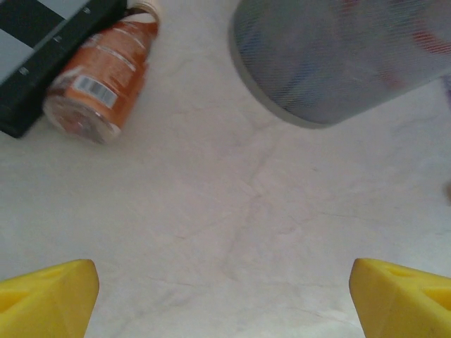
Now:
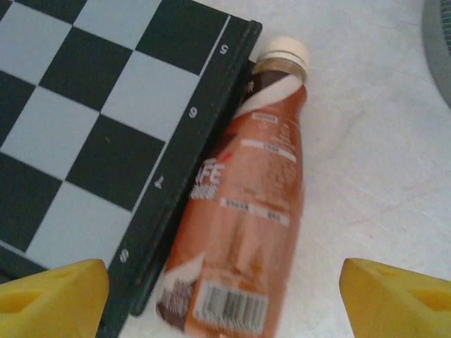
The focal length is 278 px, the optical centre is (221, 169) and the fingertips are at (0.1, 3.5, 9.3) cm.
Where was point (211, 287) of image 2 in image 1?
[85, 78]
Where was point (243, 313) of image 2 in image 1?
[102, 94]
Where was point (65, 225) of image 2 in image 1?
out of view
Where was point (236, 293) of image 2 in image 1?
[99, 83]
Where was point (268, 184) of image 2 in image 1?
[126, 48]
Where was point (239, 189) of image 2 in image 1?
[109, 44]
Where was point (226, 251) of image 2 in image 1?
[96, 66]
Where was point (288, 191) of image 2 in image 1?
[137, 57]
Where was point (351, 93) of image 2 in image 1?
[186, 47]
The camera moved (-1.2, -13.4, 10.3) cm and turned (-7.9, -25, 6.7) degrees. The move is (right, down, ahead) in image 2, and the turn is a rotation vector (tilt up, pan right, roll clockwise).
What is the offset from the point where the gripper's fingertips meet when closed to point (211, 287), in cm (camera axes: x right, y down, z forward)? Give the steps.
In image 1: (85, 78)
Lens distortion: small
Without the rotation = (85, 78) rotated by (7.9, 25, -6.7) degrees = (202, 55)
Parallax in y = 55 - 287 = -232 px
Pixels from centre = 55 - 169 = -114 px
Depth = (focal length × move down - pixels from centre × move ahead) / parallax = (278 × (-13.4) - (-114) × 10.3) / (-232) = (-3725.2 - (-1174.2)) / (-232) = -2551 / (-232) = 11.0 cm
Right of the camera = (x - centre x) × depth / focal length = (211 - 221) × 11.0 / 278 = -0.4 cm
Down from the camera = (y - centre y) × depth / focal length = (287 - 169) × 11.0 / 278 = 4.7 cm
Offset = (right, down, depth) - fingertips = (-0.4, 4.7, 11.0) - (0.1, 3.5, 9.3) = (-0.5, 1.2, 1.7) cm
Between the fingers? maybe
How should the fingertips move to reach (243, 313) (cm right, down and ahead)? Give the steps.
In image 1: (102, 94)
Lens distortion: small
Without the rotation = (102, 94) rotated by (7.9, 25, -6.7) degrees = (218, 66)
Parallax in y = 66 - 313 = -247 px
Pixels from centre = 66 - 169 = -103 px
Depth = (focal length × move down - pixels from centre × move ahead) / parallax = (278 × (-13.4) - (-103) × 10.3) / (-247) = (-3725.2 - (-1060.9)) / (-247) = -2664.3 / (-247) = 10.8 cm
Right of the camera = (x - centre x) × depth / focal length = (243 - 221) × 10.8 / 278 = 0.9 cm
Down from the camera = (y - centre y) × depth / focal length = (313 - 169) × 10.8 / 278 = 5.6 cm
Offset = (right, down, depth) - fingertips = (0.9, 5.6, 10.8) - (0.1, 3.5, 9.3) = (0.8, 2.1, 1.5) cm
Between the fingers? no
